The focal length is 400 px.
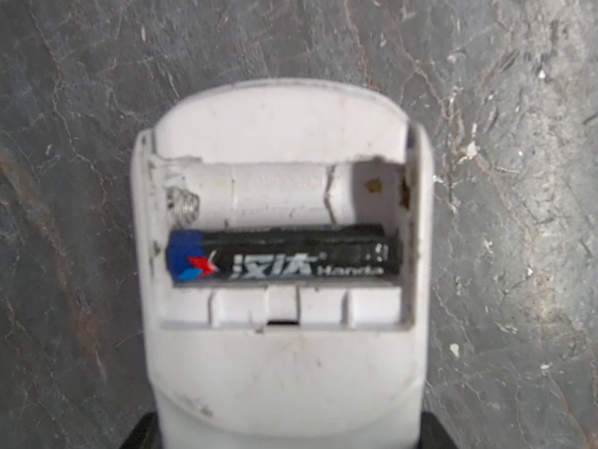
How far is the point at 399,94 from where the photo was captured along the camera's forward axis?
14.1cm

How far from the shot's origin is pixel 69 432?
0.18 meters

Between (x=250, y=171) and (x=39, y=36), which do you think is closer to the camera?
(x=250, y=171)

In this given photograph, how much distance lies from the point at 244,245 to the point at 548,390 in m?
0.15

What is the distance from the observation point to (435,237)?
5.90 inches

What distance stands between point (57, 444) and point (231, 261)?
16.5 centimetres

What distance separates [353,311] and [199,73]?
0.340 ft

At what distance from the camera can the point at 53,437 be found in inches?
7.13

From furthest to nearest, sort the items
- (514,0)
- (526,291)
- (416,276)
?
1. (526,291)
2. (514,0)
3. (416,276)

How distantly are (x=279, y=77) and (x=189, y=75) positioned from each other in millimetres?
33

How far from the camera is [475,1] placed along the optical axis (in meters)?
0.13

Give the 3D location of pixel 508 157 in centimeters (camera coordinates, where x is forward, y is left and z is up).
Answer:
(14.3, -7.4, 2.2)

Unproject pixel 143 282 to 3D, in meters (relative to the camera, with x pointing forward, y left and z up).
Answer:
(0.079, 0.030, -0.011)

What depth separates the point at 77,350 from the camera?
0.561 ft

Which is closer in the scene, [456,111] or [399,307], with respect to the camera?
[399,307]

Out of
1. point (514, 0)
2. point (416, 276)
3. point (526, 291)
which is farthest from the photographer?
point (526, 291)

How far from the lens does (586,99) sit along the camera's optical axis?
13.8cm

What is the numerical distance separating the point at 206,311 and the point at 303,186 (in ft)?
0.10

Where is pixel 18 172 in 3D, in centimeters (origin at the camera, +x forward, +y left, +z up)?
(15.5, 11.0, 1.9)

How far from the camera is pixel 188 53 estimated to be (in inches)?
5.59

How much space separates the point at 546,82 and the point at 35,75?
7.21 inches

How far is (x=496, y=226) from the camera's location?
148mm
